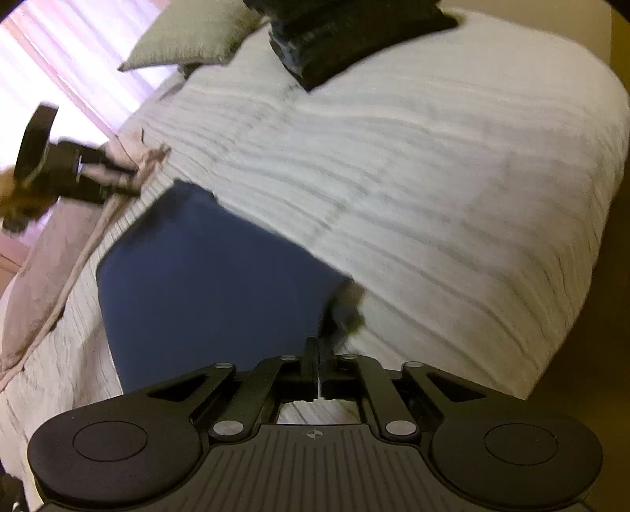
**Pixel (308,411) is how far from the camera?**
Close to 19 centimeters.

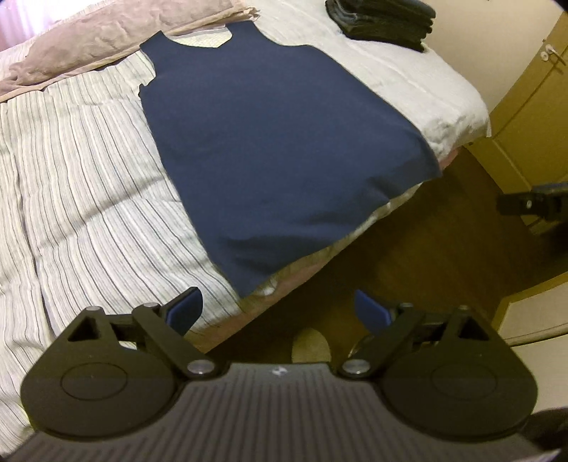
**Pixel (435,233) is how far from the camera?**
Close to 111 centimeters.

